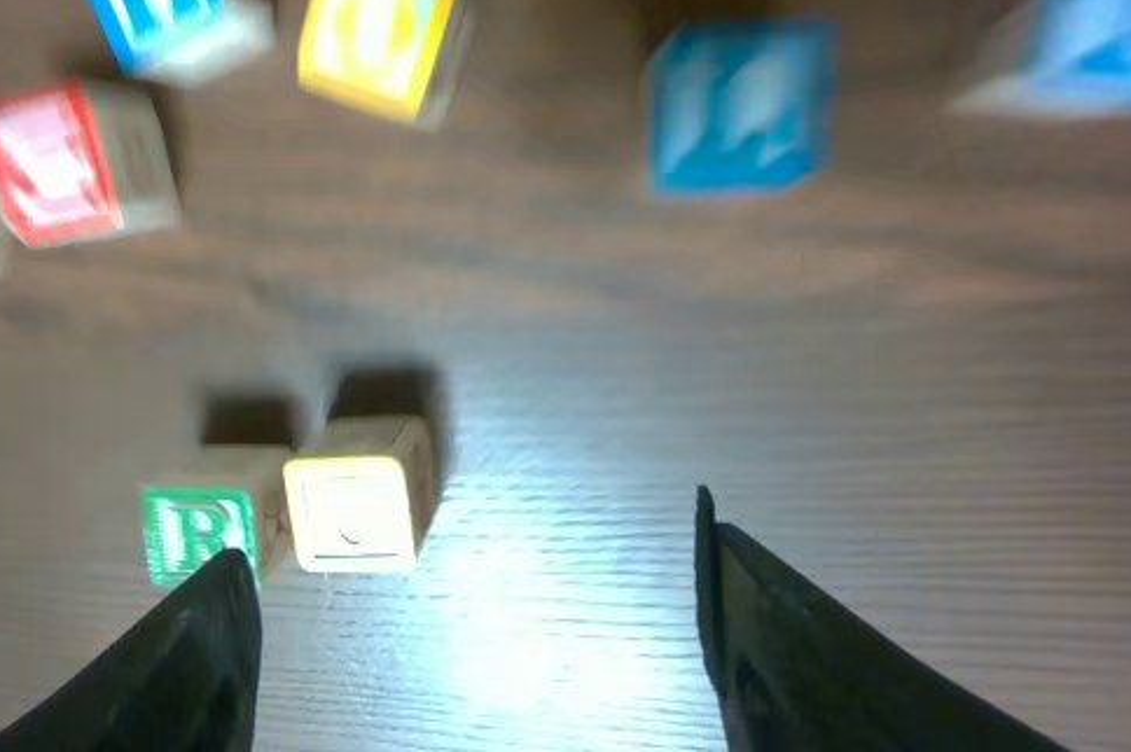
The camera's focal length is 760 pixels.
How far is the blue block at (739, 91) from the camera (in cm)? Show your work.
Real size: about 3.3 cm
Endpoints: (739, 24), (739, 190)
Size in the image = 190 - 24 = 166 px
Depth = focal length * real size / size in the image = 760 * 3.3 / 166 = 15.1 cm
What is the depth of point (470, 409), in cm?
20.7
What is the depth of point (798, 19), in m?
0.175
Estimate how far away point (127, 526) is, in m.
0.234
